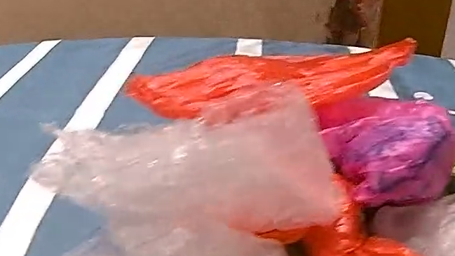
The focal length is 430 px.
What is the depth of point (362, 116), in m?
0.263
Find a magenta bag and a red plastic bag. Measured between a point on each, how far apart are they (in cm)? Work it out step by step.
Magenta bag: pixel (395, 149), depth ≈ 20.1 cm
Red plastic bag: pixel (177, 95), depth ≈ 25.0 cm
Gap across the image ≈ 12.2 cm
Depth gap = 25.0 - 20.1 = 4.9 cm
Distance = sqrt(gap across the image^2 + depth gap^2) = sqrt(12.2^2 + 4.9^2) = 13.1 cm
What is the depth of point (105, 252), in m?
0.162
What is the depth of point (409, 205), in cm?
23.3
